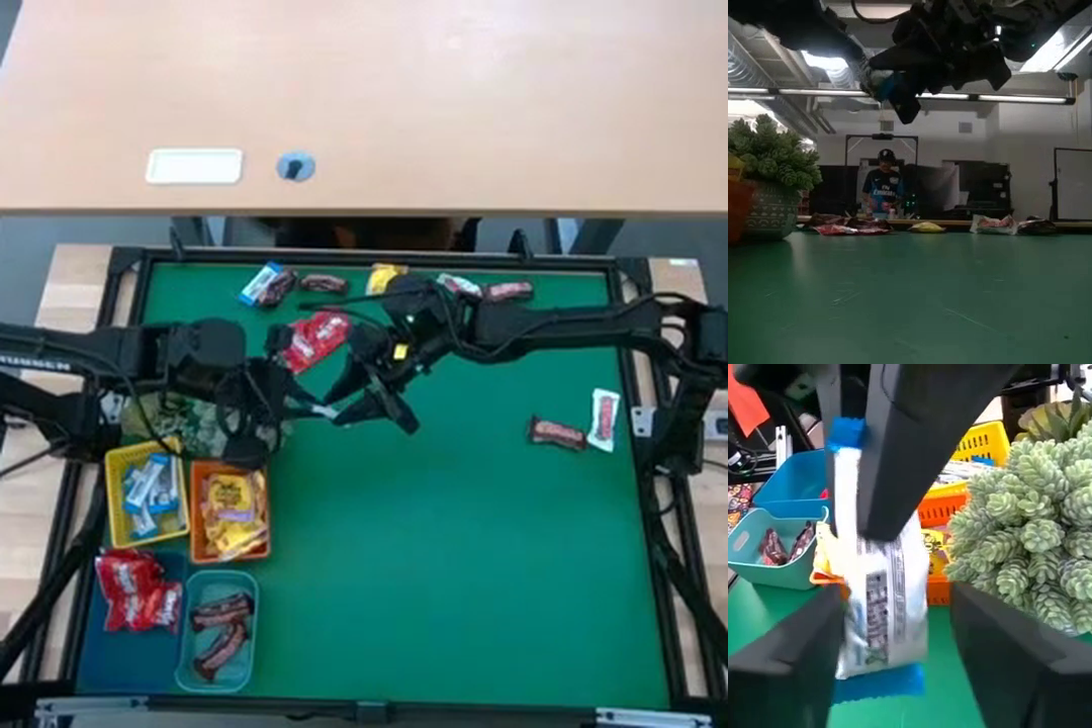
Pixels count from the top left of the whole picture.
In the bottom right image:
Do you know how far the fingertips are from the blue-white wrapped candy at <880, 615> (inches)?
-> 0.4 in
